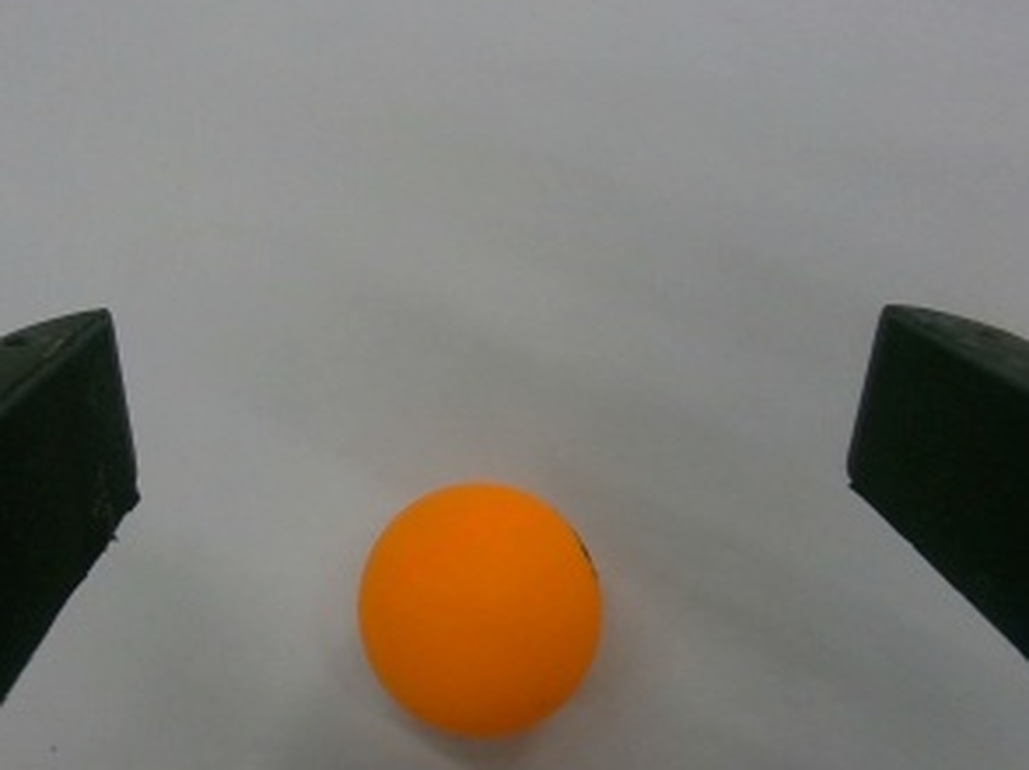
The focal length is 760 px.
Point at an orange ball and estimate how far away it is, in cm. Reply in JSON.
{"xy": [481, 593], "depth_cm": 11.6}
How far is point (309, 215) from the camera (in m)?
0.190
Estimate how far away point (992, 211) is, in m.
0.162
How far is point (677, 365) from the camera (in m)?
0.160
